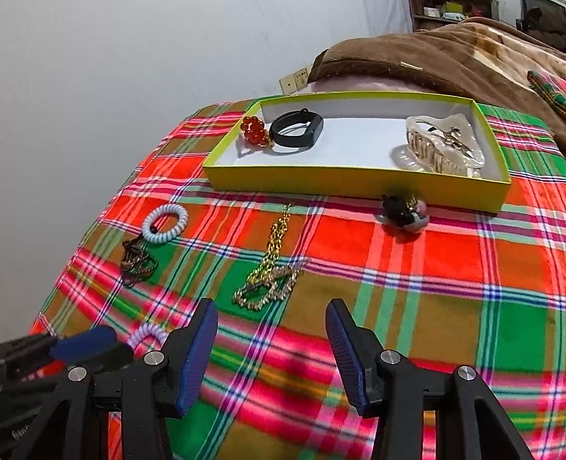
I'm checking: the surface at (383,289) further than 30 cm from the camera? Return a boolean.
false

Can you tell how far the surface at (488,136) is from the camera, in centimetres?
18.7 cm

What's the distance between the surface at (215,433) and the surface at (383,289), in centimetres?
13.7 cm

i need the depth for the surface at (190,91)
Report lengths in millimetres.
838 mm

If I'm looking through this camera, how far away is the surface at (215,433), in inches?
4.8 in

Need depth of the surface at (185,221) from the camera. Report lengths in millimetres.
251 mm

